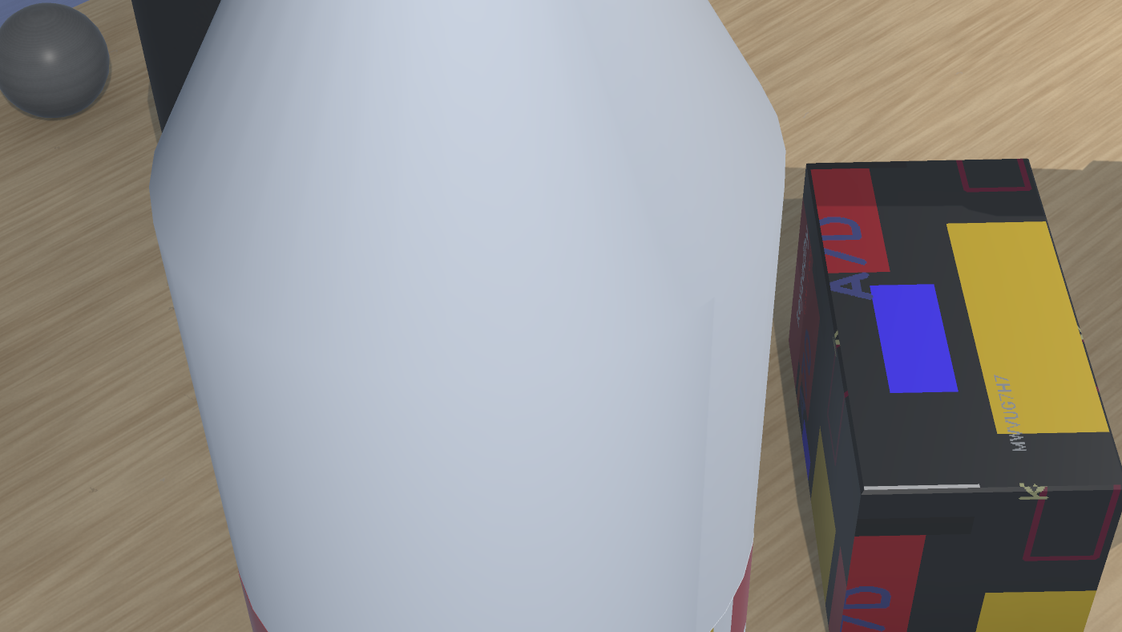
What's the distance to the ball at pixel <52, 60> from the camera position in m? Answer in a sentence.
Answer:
The camera is 0.600 m from the ball at pixel <52, 60>.
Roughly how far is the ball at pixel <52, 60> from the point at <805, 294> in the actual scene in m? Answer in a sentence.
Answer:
It comes to 0.274 m.
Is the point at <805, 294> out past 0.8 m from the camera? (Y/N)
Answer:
N.
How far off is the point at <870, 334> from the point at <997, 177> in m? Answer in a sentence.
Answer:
I'd say 0.073 m.
